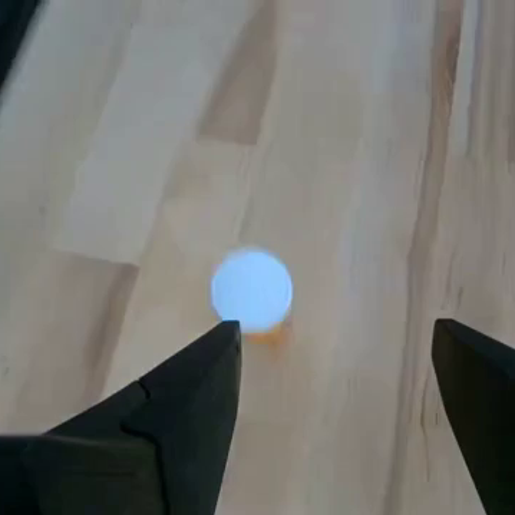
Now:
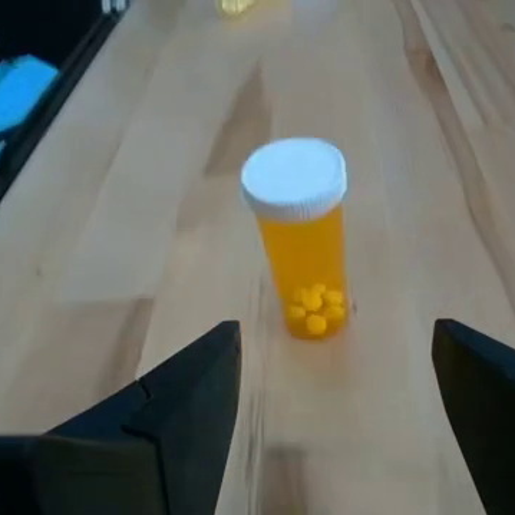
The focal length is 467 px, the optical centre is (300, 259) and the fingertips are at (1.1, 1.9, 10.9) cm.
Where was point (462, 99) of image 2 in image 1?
[461, 114]
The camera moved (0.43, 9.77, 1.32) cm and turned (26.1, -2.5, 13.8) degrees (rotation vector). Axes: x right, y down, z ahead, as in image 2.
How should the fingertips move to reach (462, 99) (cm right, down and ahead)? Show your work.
Match in image 1: (461, 114)
Lens distortion: small
With the camera's turn undone = (461, 114) rotated by (-26.1, 2.5, -13.8) degrees = (463, 294)
Shift in y = 294 - 99 = 195 px
Pixels from centre = 294 - 259 = 35 px
Depth = (focal length × move down - pixels from centre × move ahead) / shift = (467 × 9.77 - 35 × 1.32) / 195 = (4562.59 - 46.2) / 195 = 4516.39 / 195 = 23.2 cm
Right of the camera = (x - centre x) × depth / focal length = (462 - 300) × 23.2 / 467 = 8.0 cm
Down from the camera = (y - centre y) × depth / focal length = (99 - 259) × 23.2 / 467 = -7.9 cm
From the fingertips = (right, down, depth) - fingertips = (8.0, -7.9, 23.2) - (1.1, 1.9, 10.9) = (6.9, -9.8, 12.3) cm
Would the fingertips close on that exact spot? no
